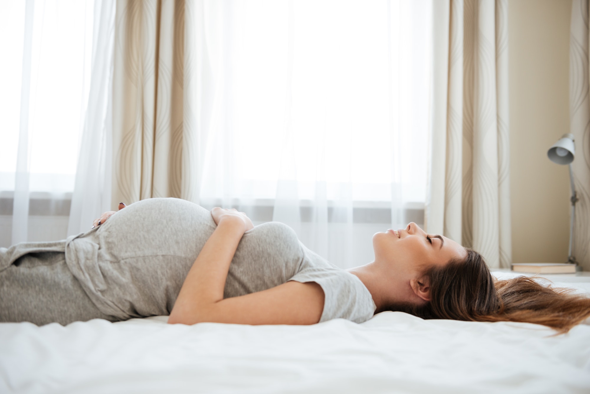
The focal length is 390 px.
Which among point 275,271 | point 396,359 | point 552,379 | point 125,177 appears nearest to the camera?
point 552,379

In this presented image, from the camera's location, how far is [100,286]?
2.70 ft

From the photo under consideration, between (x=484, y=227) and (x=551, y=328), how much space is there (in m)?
1.50

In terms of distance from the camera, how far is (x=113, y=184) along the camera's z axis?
2.23 meters

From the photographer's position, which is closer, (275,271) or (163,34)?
(275,271)

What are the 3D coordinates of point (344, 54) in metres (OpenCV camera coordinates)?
(0.30, -0.85, 2.31)

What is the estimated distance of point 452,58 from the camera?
2.29 meters

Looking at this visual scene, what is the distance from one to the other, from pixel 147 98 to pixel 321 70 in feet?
3.37

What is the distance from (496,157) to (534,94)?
1.88 feet

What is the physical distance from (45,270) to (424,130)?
213 cm

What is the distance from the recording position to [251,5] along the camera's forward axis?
2328 mm

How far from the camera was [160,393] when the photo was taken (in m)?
0.46

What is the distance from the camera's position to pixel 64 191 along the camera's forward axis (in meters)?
2.25

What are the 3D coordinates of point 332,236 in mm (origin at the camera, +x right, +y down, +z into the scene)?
(222, 235, 2275)

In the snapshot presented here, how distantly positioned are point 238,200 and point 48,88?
1292 millimetres

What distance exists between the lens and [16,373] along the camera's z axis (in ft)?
1.61

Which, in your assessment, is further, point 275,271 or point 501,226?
point 501,226

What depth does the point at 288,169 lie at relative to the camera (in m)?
2.25

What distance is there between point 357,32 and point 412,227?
1661mm

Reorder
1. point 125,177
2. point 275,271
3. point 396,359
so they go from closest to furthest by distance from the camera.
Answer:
point 396,359
point 275,271
point 125,177

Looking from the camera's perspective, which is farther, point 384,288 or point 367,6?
point 367,6

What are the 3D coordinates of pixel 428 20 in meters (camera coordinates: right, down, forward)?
(0.83, -1.09, 2.38)

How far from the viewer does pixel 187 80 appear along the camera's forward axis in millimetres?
2227
